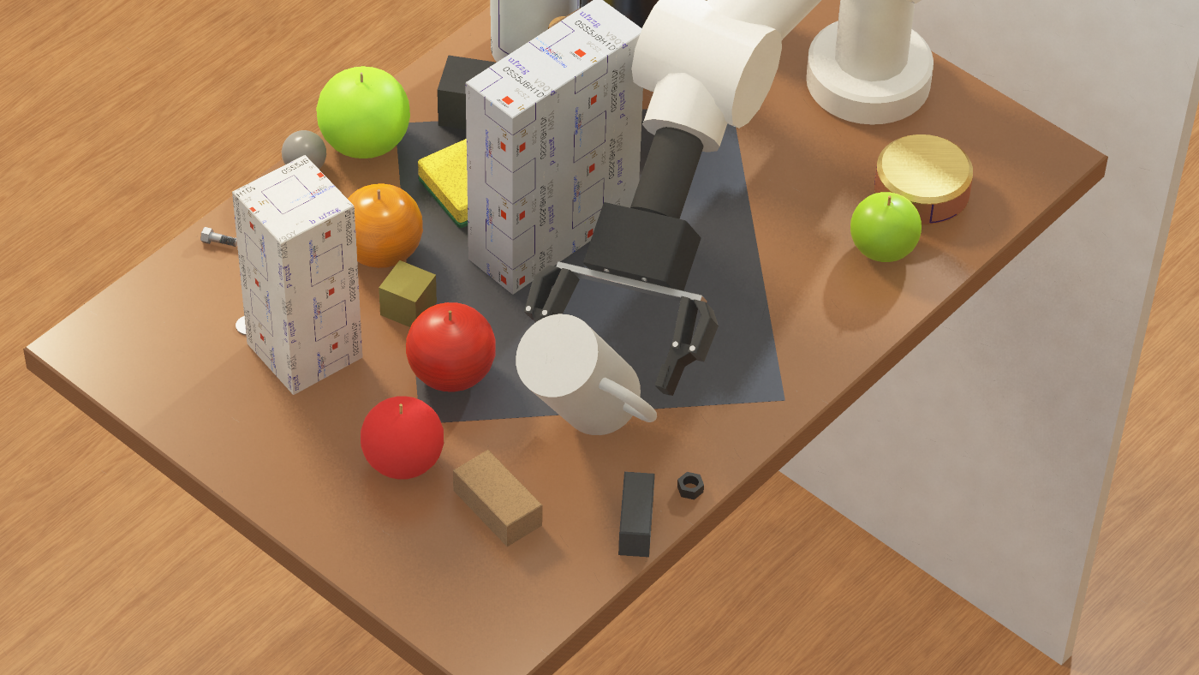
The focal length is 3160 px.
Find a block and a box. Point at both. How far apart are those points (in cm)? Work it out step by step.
Block: pixel (636, 514), depth ≈ 252.8 cm
Box: pixel (551, 143), depth ≈ 262.4 cm
Difference across the image ≈ 31.0 cm
Depth difference = 262.4 − 252.8 = 9.6 cm
Distance = √(difference across the image² + depth difference²) = √(31.0² + 9.6²) = 32.5 cm
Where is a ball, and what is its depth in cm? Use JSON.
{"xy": [304, 146], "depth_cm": 278.1}
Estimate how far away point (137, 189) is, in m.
4.040
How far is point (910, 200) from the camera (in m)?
2.761
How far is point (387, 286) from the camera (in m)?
2.677
